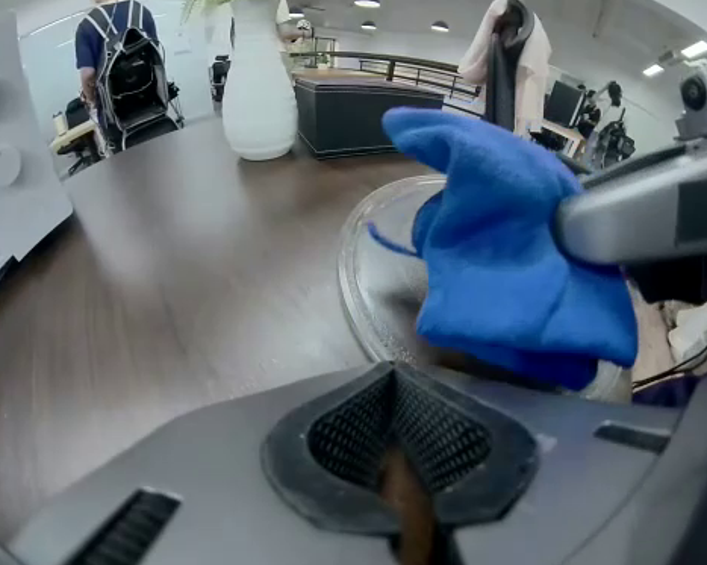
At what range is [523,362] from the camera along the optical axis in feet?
0.305

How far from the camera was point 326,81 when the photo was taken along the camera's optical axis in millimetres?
224

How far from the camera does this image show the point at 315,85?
8.24 inches

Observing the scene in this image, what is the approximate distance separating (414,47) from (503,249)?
5467mm

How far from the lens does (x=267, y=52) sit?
7.38 inches

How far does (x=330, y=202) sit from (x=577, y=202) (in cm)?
20.2

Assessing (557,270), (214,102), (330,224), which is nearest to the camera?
(557,270)

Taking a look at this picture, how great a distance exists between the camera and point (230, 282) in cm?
15.7

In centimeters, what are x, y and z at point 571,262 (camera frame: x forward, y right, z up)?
(7.4, 9.5, 0.6)

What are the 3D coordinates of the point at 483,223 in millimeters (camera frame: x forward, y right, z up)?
(87, 57, 25)

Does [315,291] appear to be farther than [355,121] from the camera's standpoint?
No

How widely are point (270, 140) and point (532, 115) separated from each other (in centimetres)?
81.9

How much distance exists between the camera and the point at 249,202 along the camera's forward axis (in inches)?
8.58

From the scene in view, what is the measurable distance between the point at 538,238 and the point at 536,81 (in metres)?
0.796

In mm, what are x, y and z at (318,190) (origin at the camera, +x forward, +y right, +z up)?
(235, -40, 99)

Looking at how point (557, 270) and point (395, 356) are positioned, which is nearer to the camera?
point (557, 270)

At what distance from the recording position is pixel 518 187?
0.237 feet

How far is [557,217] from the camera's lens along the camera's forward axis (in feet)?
0.240

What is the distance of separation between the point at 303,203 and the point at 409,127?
0.460 feet

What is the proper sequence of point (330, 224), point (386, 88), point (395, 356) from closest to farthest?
1. point (395, 356)
2. point (330, 224)
3. point (386, 88)

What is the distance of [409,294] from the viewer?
0.489 feet

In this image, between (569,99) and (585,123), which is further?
(585,123)

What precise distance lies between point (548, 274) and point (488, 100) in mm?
570
